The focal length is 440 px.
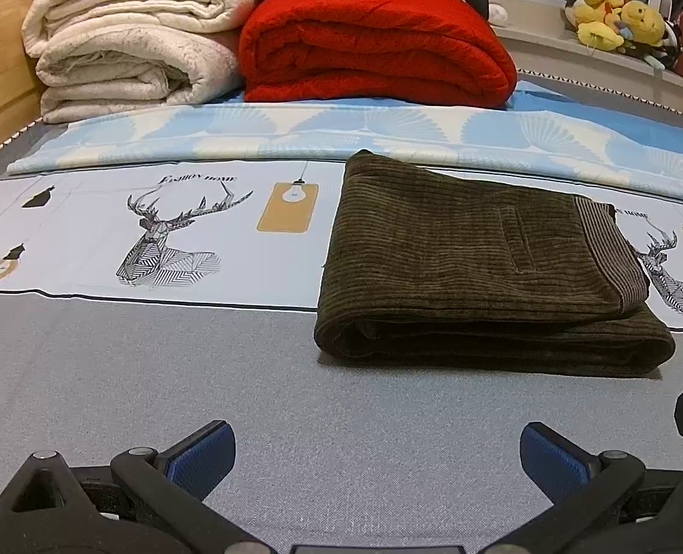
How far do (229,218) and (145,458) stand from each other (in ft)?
1.35

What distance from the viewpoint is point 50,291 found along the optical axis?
0.40 m

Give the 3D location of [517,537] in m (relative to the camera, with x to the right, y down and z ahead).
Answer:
(0.027, 0.041, 0.058)

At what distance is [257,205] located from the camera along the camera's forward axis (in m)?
0.50

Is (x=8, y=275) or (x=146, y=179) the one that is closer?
(x=8, y=275)

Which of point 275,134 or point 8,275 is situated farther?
point 275,134

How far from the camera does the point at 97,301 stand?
1.251 ft

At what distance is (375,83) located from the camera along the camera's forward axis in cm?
86.5

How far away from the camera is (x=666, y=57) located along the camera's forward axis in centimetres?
110.3

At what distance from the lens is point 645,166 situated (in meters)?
0.60

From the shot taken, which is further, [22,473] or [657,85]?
[657,85]

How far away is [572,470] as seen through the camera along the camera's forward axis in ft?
0.29

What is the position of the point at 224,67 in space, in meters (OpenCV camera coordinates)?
(-0.256, -0.446, 0.859)

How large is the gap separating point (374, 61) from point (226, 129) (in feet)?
1.12

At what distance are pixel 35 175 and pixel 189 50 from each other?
1.287 feet

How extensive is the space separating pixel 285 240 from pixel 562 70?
1.20 m

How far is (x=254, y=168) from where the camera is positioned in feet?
1.89
